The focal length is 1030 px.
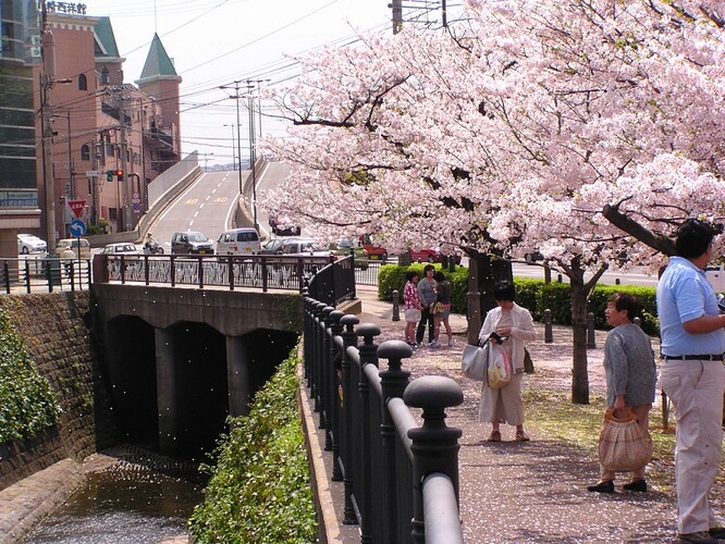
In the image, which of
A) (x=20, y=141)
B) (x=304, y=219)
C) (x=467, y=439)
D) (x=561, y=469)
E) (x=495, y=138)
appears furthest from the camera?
(x=20, y=141)

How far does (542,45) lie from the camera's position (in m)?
11.6

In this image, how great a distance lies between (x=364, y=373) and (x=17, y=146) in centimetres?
4651

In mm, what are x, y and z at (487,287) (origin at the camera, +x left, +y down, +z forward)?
(-2567, 325, 21234)

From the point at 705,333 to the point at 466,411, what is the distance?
24.4 feet

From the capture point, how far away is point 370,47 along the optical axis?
22.8 meters

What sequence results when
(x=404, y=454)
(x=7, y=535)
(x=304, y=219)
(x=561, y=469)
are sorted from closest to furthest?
(x=404, y=454), (x=561, y=469), (x=7, y=535), (x=304, y=219)

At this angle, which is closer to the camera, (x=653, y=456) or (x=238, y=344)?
(x=653, y=456)

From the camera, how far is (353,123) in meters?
22.0

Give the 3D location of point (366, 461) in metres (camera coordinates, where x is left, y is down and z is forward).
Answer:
(-0.02, 1.01, 5.48)

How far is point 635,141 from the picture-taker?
1008 centimetres

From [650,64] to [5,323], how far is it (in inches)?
853

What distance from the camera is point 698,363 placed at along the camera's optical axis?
629cm

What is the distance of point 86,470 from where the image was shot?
26.5m

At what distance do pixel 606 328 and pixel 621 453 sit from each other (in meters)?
19.0

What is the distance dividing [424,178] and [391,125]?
5.27 feet

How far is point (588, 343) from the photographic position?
2250 centimetres

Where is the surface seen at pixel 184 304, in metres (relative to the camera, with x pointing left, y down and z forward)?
(5.12, 0.92, 29.64)

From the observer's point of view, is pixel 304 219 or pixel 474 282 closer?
pixel 474 282

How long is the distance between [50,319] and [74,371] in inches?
66.5

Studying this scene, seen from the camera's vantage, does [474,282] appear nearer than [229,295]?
Yes

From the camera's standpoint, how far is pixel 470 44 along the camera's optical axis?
21.8 meters

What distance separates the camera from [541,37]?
1149 cm
